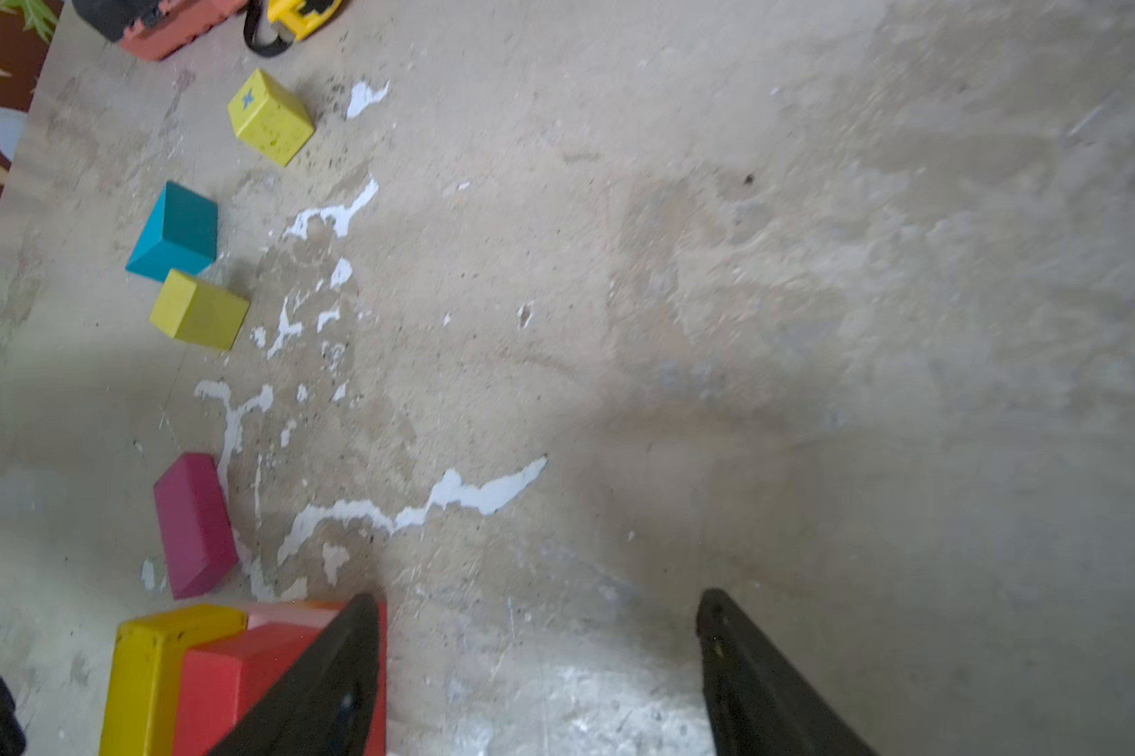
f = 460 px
Where should a robot be, left or right of the magenta brick at <198, 544>, to push it away from the side edge of the picture it's nearest?
left

If this image were a map with north pointing down, which of the magenta brick at <198, 544> or the yellow block at <198, 313> would lie further north?
the magenta brick

In photo terms, if a rope tied to the yellow block at <198, 313> is pulled rightwards, does the yellow block at <198, 313> move toward the centre or away from the centre?
toward the centre

